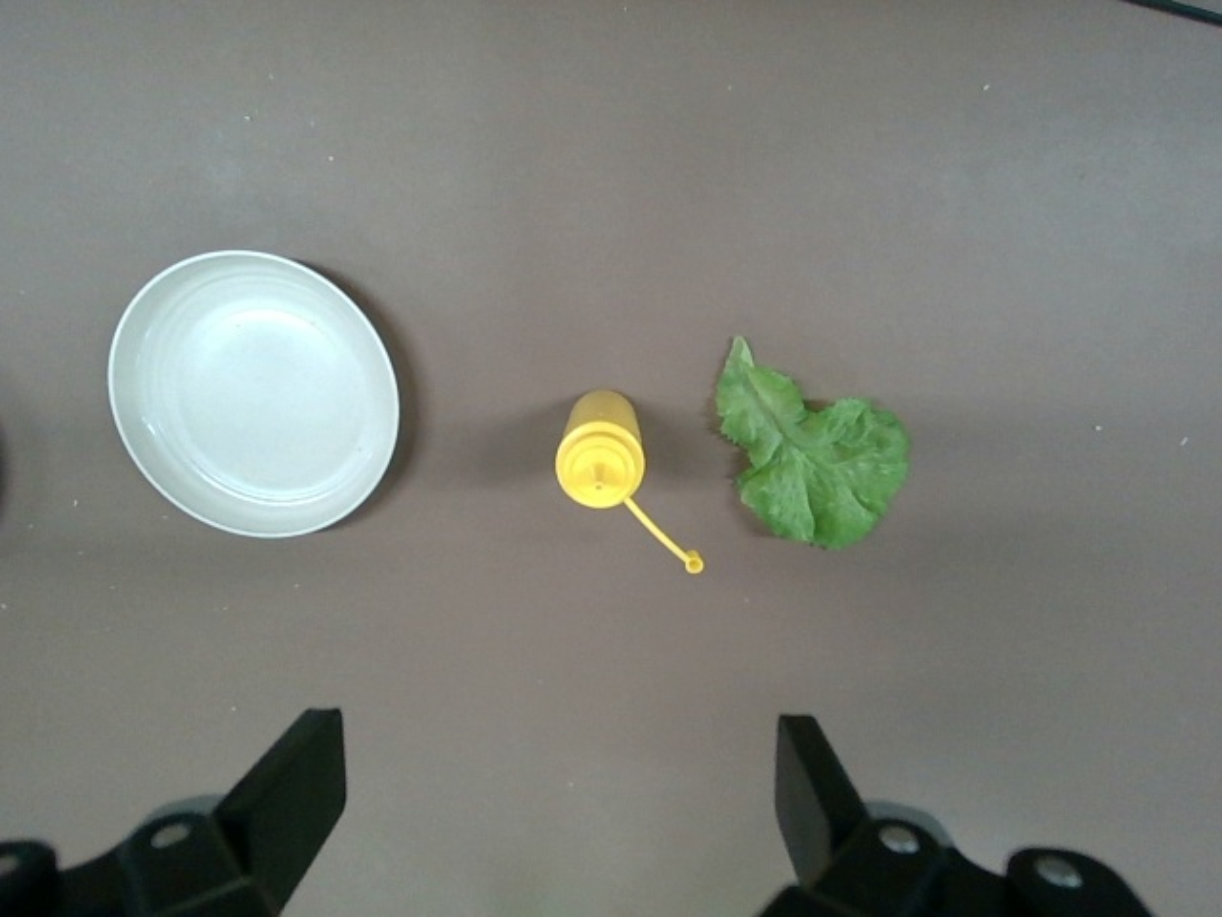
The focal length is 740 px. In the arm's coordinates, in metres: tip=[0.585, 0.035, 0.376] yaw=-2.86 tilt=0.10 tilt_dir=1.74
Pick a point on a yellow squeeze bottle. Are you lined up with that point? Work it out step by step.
Yellow squeeze bottle: at (600, 449)
Going straight down, the gripper lands at: (594, 484)
Offset right in the picture ≈ 0.003 m
Offset up in the picture ≈ 0.018 m
Picture right, in the arm's axes = (cos(yaw), sin(yaw)) = (cos(-2.86), sin(-2.86)) = (-0.961, -0.278)
Picture up, in the arm's axes = (-sin(yaw), cos(yaw)) = (0.278, -0.961)
Move = offset right × picture right + offset up × picture up = 0.003 × (-0.961, -0.278) + 0.018 × (0.278, -0.961) = (0.002, -0.018) m
Target = tip + move = (0.585, 0.035) + (0.002, -0.018) = (0.587, 0.017) m
Distance to move = √(0.002² + (-0.018)²) = 0.018 m
Lined up (within 0.02 m)? 0.018 < 0.02, so yes
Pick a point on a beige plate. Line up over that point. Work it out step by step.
Beige plate: at (252, 392)
Going straight down, the gripper lands at: (594, 484)
Offset right in the picture ≈ -0.245 m
Offset up in the picture ≈ 0.033 m
Picture right, in the arm's axes = (cos(yaw), sin(yaw)) = (cos(-2.86), sin(-2.86)) = (-0.961, -0.278)
Picture up, in the arm's axes = (-sin(yaw), cos(yaw)) = (0.278, -0.961)
Move = offset right × picture right + offset up × picture up = -0.245 × (-0.961, -0.278) + 0.033 × (0.278, -0.961) = (0.245, 0.036) m
Target = tip + move = (0.585, 0.035) + (0.245, 0.036) = (0.830, 0.071) m
Distance to move = √(0.245² + 0.036²) = 0.248 m
Already lined up (within 0.02 m)? 0.248 ≥ 0.02, so no
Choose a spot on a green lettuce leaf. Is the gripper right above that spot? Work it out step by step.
Green lettuce leaf: at (818, 459)
Going straight down, the gripper lands at: (594, 484)
Offset right in the picture ≈ 0.155 m
Offset up in the picture ≈ -0.019 m, after correcting for the viewing angle (in raw pixels, the point is above the landing spot)
Picture right, in the arm's axes = (cos(yaw), sin(yaw)) = (cos(-2.86), sin(-2.86)) = (-0.961, -0.278)
Picture up, in the arm's axes = (-sin(yaw), cos(yaw)) = (0.278, -0.961)
Move = offset right × picture right + offset up × picture up = 0.155 × (-0.961, -0.278) + (-0.019) × (0.278, -0.961) = (-0.154, -0.025) m
Target = tip + move = (0.585, 0.035) + (-0.154, -0.025) = (0.431, 0.010) m
Distance to move = √((-0.154)² + (-0.025)²) = 0.156 m
Lined up (within 0.02 m)? 0.156 ≥ 0.02, so no
